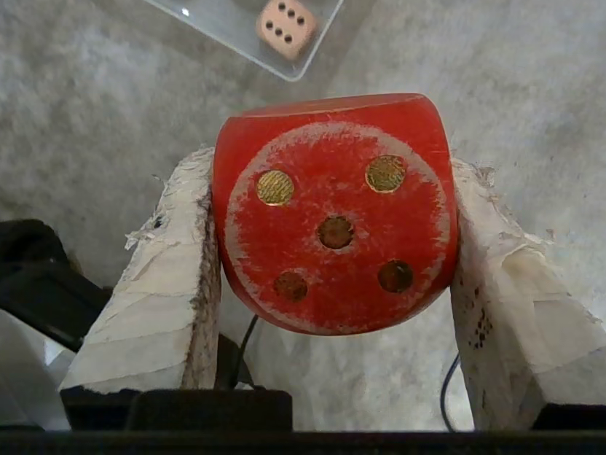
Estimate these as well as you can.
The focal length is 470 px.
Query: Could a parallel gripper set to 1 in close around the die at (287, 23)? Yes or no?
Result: no
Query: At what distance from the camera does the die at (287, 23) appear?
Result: ~18 in
